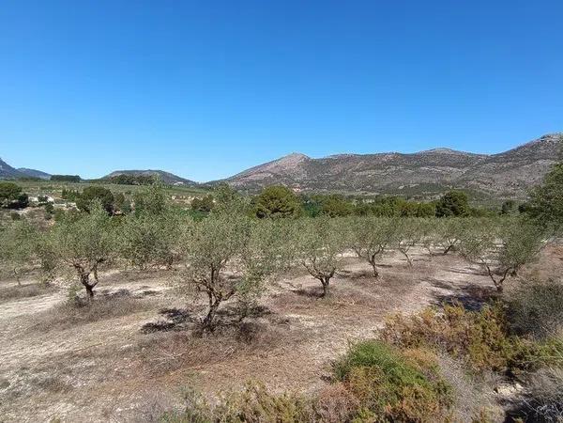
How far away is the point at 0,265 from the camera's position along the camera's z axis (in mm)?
33188

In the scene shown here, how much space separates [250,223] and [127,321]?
9.27 meters

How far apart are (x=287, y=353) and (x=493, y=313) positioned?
9271mm

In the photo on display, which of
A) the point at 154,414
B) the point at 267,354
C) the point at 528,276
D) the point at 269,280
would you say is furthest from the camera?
the point at 528,276

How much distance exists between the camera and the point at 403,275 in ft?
109

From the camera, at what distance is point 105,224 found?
2622 centimetres

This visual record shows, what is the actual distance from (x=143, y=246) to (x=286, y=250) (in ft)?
47.2

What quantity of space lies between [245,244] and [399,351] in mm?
8081

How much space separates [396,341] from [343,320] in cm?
591

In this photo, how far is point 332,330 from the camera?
18.7 meters

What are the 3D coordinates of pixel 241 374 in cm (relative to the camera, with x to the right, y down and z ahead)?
(-151, 616, 1369)

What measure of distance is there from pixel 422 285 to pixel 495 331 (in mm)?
15655

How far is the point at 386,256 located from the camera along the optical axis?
47406 millimetres

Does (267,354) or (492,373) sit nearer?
(492,373)

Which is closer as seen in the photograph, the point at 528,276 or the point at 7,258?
the point at 528,276

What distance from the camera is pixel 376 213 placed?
260 ft

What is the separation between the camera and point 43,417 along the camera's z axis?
11266 mm

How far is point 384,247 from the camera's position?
32500mm

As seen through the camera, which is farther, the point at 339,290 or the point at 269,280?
the point at 339,290

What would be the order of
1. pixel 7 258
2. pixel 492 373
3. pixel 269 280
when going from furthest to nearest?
1. pixel 7 258
2. pixel 269 280
3. pixel 492 373

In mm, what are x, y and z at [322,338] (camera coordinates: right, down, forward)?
(1974, 6148, 17484)

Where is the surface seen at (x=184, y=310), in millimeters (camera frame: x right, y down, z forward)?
(-5884, 5997, 21906)

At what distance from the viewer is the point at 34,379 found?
13781mm
